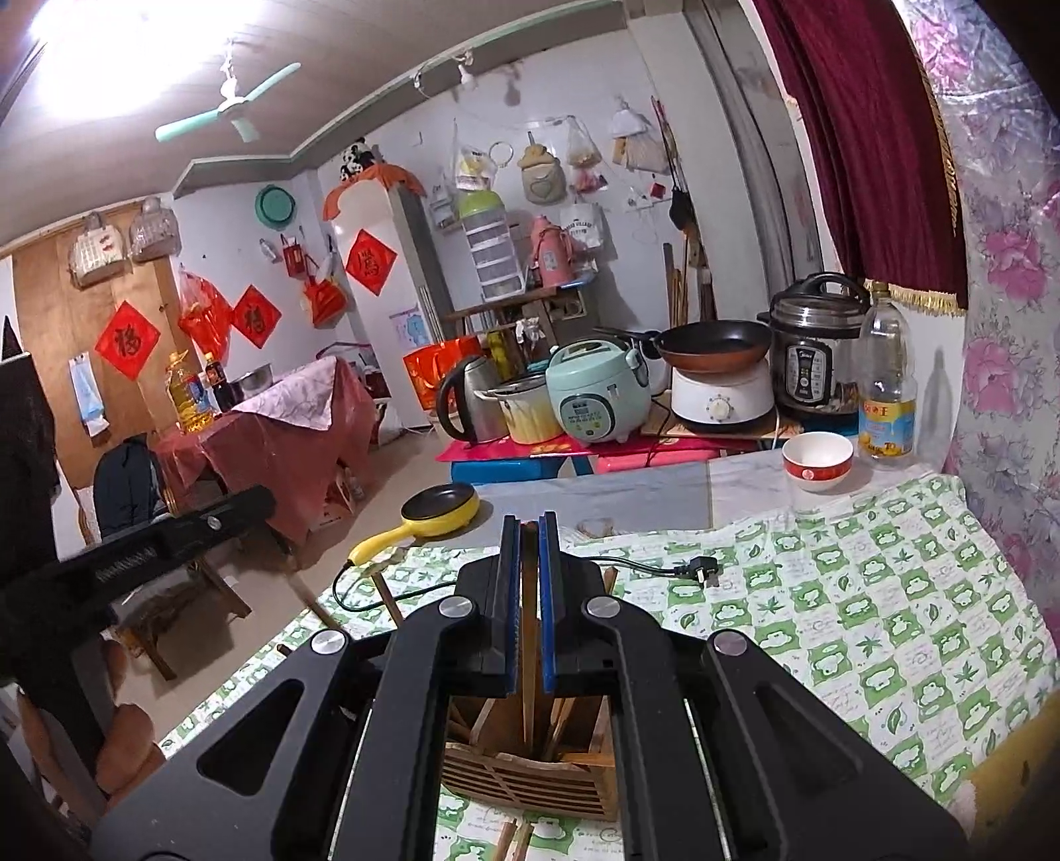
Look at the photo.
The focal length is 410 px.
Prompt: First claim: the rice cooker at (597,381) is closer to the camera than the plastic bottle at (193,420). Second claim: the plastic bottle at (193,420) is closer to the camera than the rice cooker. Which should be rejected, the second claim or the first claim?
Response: The second claim.

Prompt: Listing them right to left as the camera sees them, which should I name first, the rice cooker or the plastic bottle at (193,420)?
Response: The rice cooker.

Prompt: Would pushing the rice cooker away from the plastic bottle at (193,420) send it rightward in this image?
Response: Yes.

